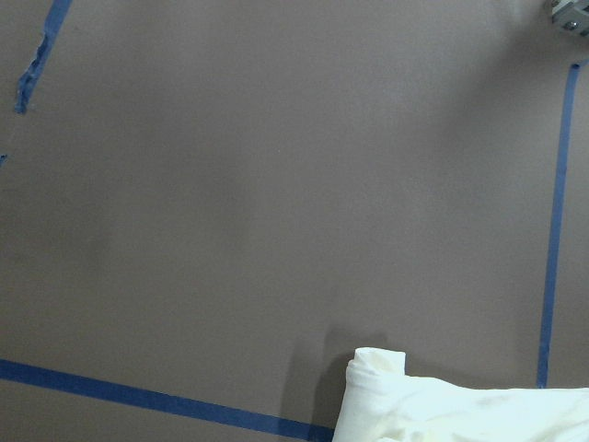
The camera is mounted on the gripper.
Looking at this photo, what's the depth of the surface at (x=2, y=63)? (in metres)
0.259 metres.
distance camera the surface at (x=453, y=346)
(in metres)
0.303 metres.
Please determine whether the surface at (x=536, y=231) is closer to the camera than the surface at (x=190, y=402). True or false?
False.
